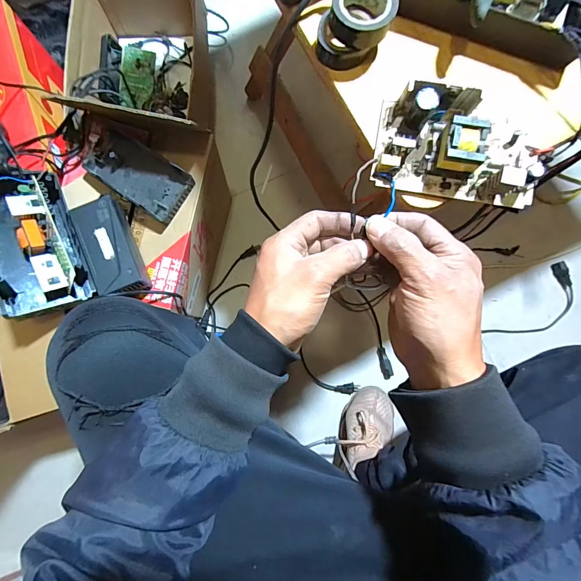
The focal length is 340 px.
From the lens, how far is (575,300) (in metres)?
0.839

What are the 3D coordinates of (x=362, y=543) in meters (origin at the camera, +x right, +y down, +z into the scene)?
(0.067, 0.244, 0.326)

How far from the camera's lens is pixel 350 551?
31.9 cm

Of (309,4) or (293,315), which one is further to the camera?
(309,4)

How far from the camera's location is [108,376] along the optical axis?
27.1 centimetres

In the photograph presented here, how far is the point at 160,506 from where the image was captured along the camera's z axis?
8.70 inches

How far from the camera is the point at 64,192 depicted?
50.7 centimetres

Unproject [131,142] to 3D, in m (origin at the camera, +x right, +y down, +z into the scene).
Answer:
(-0.269, -0.248, 0.545)

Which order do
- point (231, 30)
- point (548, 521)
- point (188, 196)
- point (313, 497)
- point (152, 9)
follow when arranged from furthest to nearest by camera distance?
point (231, 30)
point (152, 9)
point (188, 196)
point (313, 497)
point (548, 521)

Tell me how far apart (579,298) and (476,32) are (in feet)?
2.487

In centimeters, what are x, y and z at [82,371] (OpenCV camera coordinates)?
(-17.6, 6.9, 26.6)

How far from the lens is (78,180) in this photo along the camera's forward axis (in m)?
0.539

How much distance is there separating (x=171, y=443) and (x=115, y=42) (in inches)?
37.72

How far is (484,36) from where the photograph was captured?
0.323 meters

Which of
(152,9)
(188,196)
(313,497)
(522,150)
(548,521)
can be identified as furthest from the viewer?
(152,9)

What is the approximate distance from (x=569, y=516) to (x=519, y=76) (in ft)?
1.071

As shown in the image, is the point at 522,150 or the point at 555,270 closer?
the point at 522,150

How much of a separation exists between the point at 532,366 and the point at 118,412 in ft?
1.593

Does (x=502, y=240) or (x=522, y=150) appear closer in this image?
(x=522, y=150)

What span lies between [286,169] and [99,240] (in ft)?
1.674

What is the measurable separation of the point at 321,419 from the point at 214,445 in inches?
23.30

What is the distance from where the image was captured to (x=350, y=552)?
0.318m

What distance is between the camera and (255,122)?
871 mm
